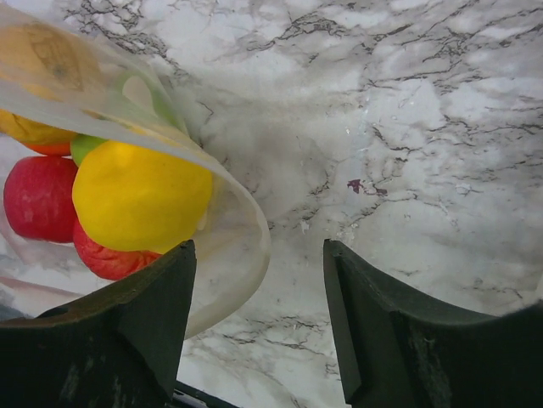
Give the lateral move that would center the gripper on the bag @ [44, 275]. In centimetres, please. Looks like 25.7 centimetres to the left.
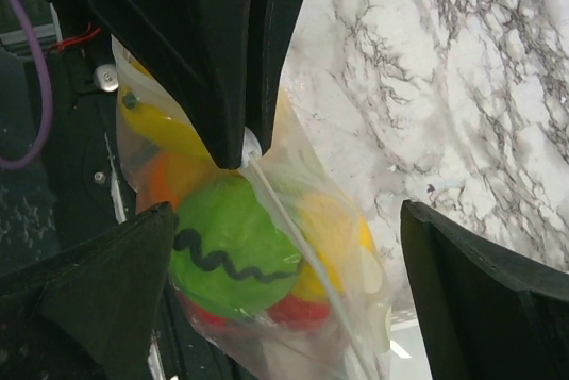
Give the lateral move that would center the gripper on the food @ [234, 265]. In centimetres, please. Looks like 2.9 centimetres to the left.
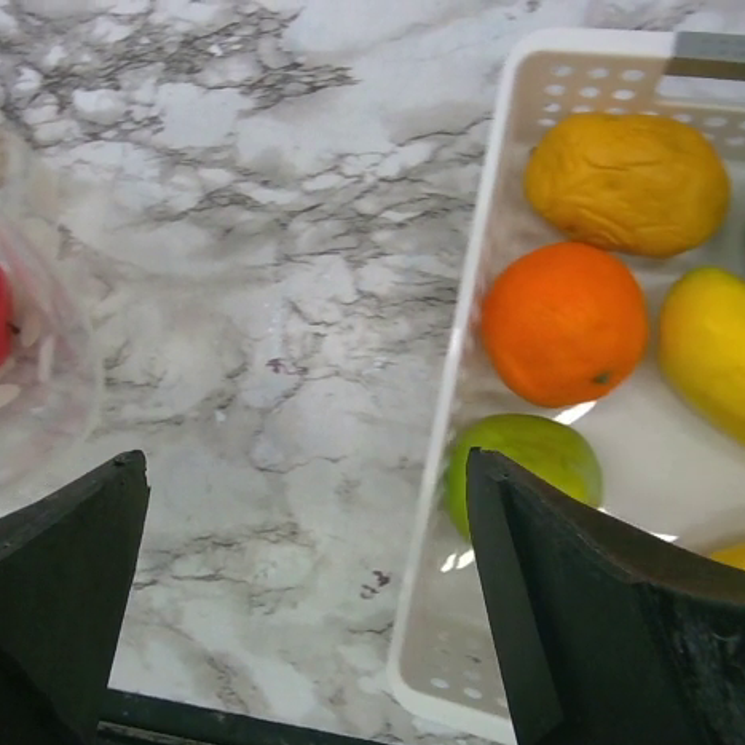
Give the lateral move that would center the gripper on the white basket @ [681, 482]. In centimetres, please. Looks like 18.5 centimetres to the right.
